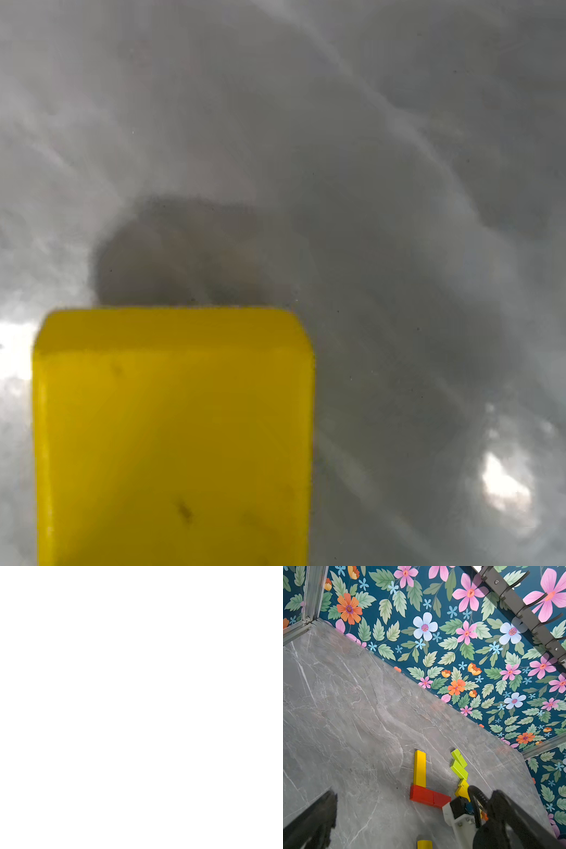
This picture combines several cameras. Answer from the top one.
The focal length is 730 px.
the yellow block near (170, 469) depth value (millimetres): 80
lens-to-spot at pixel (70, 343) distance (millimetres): 76
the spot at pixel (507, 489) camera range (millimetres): 102
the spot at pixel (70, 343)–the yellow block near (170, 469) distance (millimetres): 17
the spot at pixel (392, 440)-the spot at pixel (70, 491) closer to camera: spot at pixel (70, 491)
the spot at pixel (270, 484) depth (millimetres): 82
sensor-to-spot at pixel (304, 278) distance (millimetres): 94
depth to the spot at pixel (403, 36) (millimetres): 86
